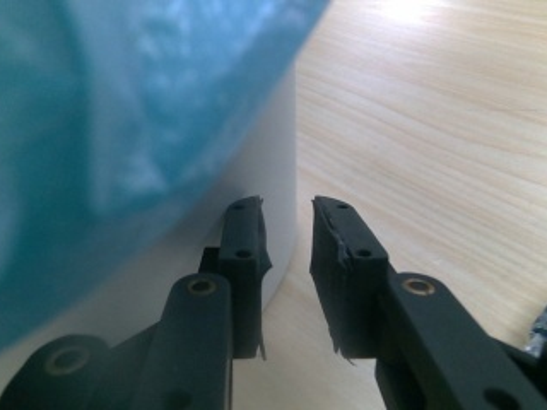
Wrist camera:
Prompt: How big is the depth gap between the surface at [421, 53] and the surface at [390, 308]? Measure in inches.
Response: around 8.8 inches

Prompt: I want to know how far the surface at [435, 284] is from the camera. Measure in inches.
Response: around 2.9 inches

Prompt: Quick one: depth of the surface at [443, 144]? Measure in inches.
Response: around 9.3 inches

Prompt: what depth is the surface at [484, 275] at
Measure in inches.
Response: around 7.2 inches

